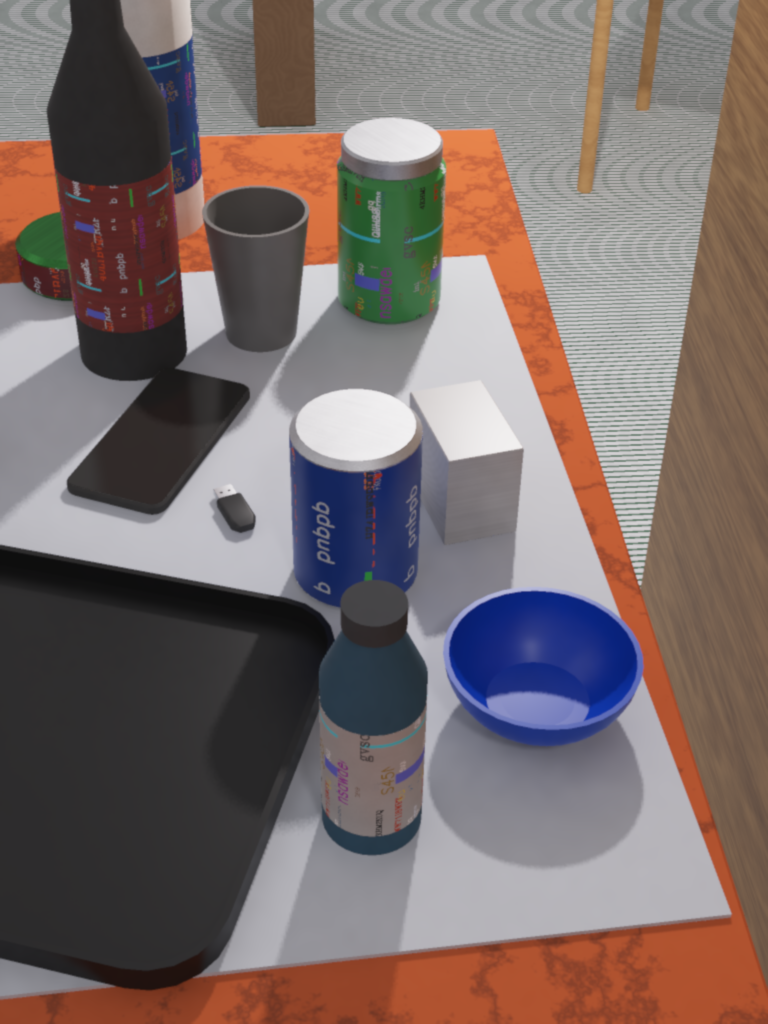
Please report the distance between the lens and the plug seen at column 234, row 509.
92.0 cm.
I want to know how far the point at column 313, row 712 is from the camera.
79.0 cm.
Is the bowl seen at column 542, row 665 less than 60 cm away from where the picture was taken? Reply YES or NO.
NO.
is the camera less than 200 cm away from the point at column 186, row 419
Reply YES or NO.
YES.
